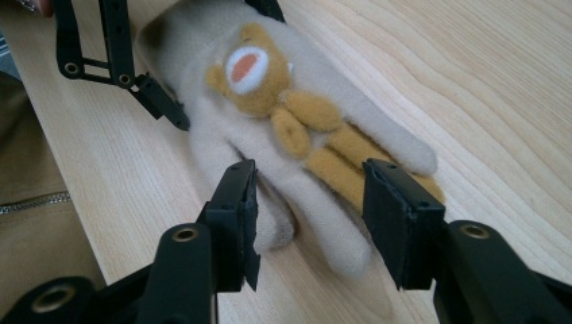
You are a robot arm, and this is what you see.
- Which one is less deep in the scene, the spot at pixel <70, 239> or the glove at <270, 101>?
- Should be the glove at <270, 101>.
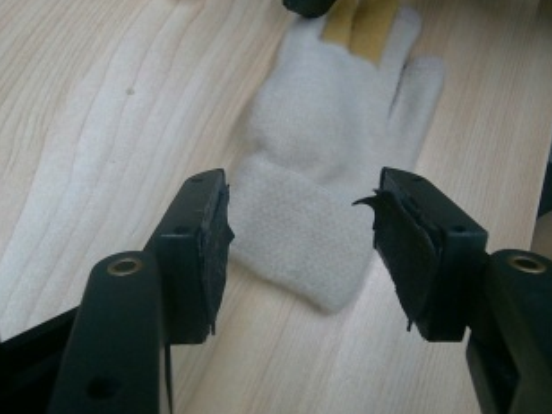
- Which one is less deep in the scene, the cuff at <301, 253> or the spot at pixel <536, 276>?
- Should be the spot at pixel <536, 276>.
